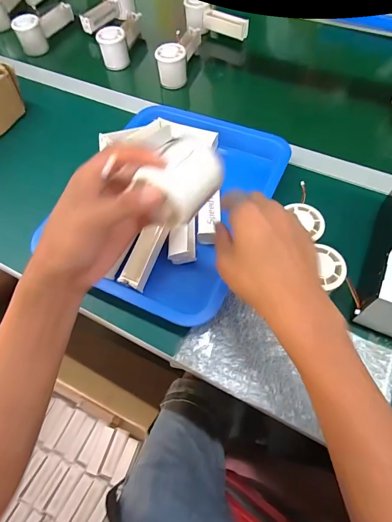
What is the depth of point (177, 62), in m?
0.621
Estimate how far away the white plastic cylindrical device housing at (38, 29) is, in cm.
75.5
